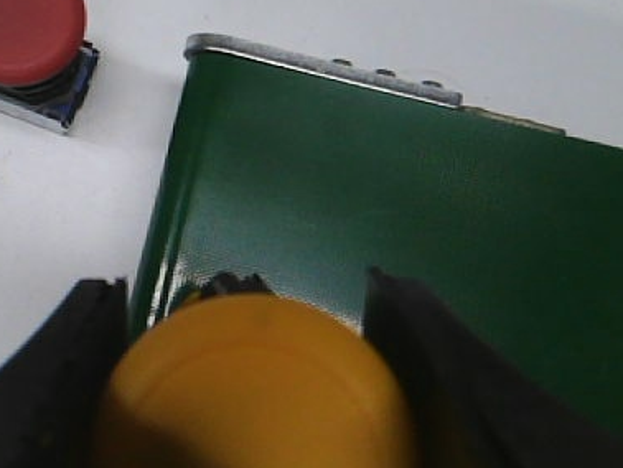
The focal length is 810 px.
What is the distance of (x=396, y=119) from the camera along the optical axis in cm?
23.5

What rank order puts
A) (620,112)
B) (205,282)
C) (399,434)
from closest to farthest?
1. (399,434)
2. (205,282)
3. (620,112)

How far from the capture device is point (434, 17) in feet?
1.038

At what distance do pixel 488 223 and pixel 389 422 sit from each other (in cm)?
14.8

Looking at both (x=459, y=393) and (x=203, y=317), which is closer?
(x=459, y=393)

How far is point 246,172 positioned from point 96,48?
0.102 m

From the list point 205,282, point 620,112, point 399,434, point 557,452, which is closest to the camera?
point 557,452

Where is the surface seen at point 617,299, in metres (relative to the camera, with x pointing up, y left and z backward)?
(-0.018, -0.086, -0.244)

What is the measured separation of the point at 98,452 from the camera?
93mm

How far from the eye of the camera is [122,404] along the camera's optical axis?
9.7 cm

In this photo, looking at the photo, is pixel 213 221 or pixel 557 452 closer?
pixel 557 452

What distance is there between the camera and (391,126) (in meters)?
0.235

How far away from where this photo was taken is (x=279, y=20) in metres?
0.304

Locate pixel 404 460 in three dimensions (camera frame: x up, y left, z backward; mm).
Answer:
(-25, -10, -96)

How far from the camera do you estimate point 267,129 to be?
0.747ft

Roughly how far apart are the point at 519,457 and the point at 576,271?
18.0cm

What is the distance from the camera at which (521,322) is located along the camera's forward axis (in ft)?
0.782

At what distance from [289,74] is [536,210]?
0.081m

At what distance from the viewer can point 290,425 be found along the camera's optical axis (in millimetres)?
97

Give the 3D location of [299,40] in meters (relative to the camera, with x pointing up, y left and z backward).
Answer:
(0.074, 0.004, -0.305)

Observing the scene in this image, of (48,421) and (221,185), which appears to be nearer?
(48,421)

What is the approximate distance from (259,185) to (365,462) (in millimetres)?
137
